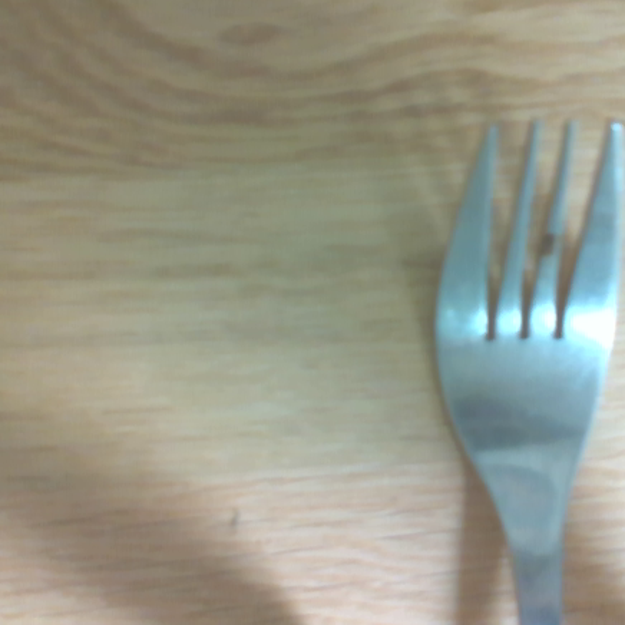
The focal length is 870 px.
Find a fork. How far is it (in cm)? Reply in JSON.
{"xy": [522, 366], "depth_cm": 14.0}
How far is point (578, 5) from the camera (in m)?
0.138
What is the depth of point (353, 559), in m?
0.145
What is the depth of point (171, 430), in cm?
14.2
